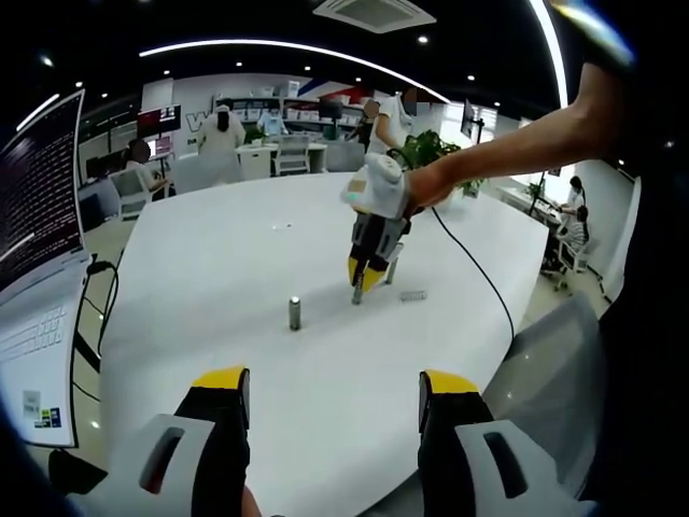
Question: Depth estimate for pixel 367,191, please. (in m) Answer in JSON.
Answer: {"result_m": 0.253}

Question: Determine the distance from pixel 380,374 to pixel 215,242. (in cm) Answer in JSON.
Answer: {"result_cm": 47.5}

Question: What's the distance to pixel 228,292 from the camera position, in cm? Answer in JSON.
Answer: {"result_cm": 37.0}

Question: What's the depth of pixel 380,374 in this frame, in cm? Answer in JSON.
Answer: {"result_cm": 27.4}

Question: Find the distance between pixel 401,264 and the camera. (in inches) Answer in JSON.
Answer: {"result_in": 19.9}

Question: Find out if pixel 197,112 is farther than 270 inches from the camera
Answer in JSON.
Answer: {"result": false}

